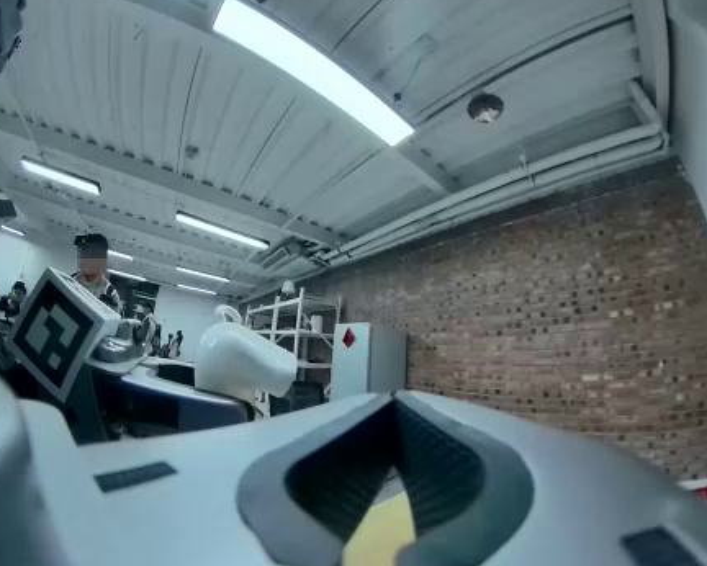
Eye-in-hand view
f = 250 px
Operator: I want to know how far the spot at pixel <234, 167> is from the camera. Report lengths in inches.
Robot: about 86.8 inches
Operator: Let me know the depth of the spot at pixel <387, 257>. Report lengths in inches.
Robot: about 113.6 inches
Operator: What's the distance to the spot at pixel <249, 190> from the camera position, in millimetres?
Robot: about 2556 millimetres
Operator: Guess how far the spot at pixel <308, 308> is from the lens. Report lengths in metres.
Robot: about 3.516 metres
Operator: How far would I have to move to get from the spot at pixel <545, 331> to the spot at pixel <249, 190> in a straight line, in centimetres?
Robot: about 304.2 centimetres
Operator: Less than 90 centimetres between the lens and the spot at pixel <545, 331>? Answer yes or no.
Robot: no
